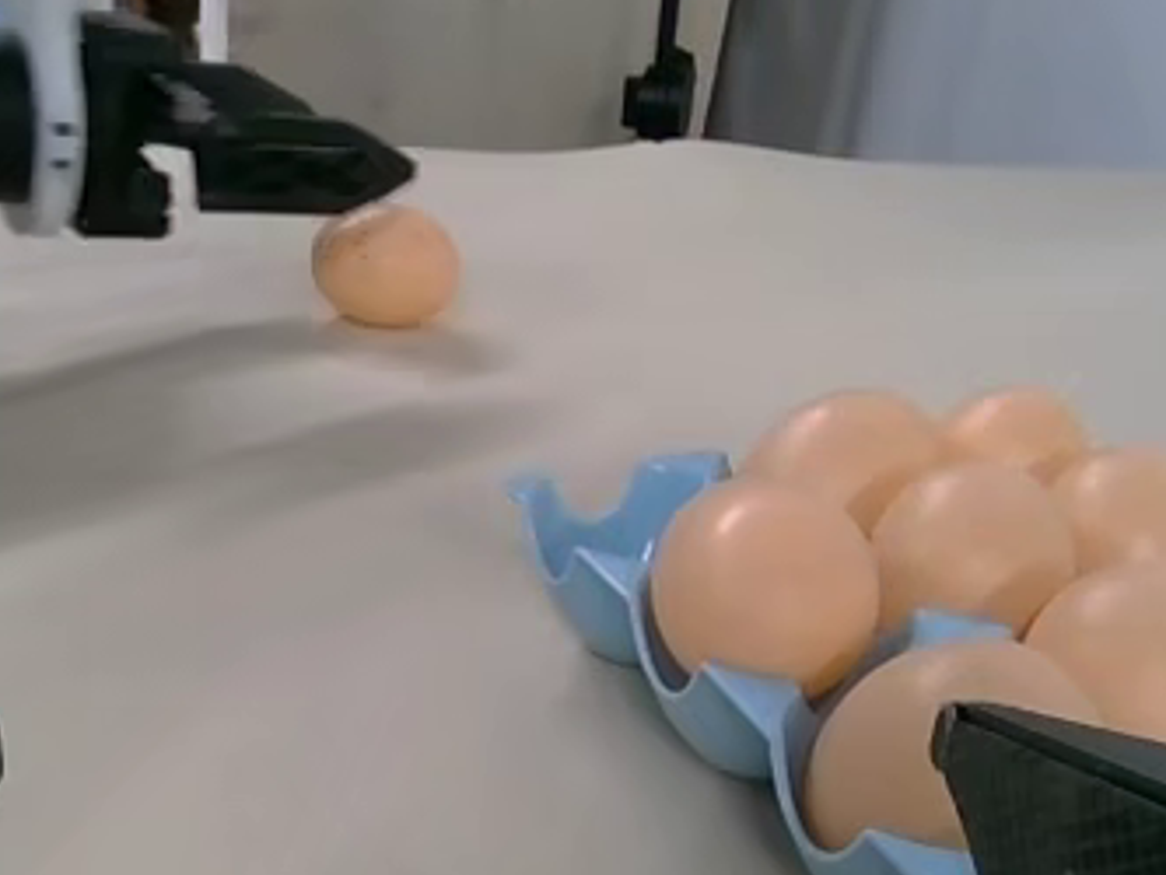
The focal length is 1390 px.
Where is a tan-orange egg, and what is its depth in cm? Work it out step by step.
Position in the image: (761, 572)
Edges: (652, 560), (875, 605)
Apparent size = sqrt((875 - 652)^2 + (605 - 560)^2) = 227 px
Physical size ≈ 4.2 cm
Distance = focal length * physical size / apparent size = 1390 * 4.2 / 227 = 25.7 cm
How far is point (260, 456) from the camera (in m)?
0.383
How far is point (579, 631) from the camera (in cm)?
30.5
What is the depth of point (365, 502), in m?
0.367
